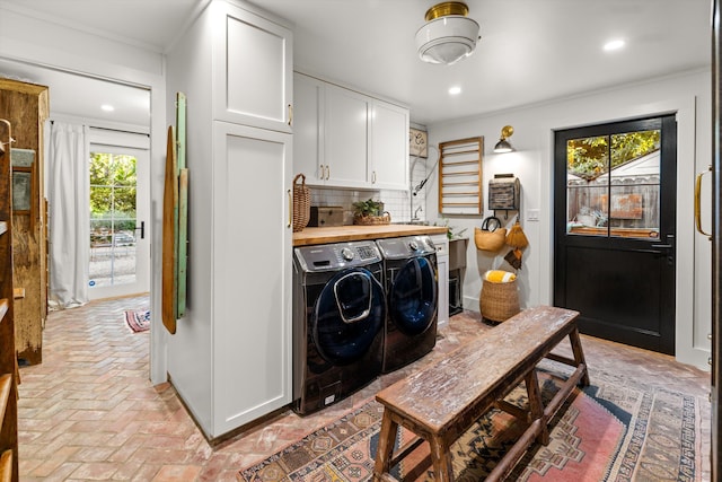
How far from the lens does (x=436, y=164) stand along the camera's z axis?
4551 mm

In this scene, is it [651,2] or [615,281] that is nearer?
[651,2]

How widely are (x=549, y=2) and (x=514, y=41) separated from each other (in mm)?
407

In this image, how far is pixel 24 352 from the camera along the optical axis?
2713mm

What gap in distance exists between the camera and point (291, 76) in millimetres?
2059

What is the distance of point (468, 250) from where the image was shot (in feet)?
14.0

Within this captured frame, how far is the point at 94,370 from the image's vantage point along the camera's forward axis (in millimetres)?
2656

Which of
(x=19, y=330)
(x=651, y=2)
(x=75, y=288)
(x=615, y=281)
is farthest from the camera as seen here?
(x=75, y=288)

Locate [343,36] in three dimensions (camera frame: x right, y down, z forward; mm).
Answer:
(-113, -1318, 2264)

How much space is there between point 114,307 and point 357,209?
129 inches

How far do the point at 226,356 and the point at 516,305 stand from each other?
2.94 metres

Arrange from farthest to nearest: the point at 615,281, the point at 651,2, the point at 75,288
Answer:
1. the point at 75,288
2. the point at 615,281
3. the point at 651,2

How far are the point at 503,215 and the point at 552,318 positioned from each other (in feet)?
6.02

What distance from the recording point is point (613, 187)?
10.7 ft

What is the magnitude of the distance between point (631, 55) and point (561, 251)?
1.80m

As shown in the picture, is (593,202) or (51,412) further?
(593,202)

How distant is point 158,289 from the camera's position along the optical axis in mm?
2451

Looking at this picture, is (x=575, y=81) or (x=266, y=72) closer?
(x=266, y=72)

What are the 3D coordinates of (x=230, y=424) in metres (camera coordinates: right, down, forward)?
(-0.70, 0.99, 1.89)

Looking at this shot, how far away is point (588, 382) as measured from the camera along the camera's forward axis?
8.02 ft

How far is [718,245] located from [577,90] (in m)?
3.33

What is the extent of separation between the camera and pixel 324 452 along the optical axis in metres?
1.80

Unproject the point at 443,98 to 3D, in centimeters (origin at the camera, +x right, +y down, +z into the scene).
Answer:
(83, -142, 352)
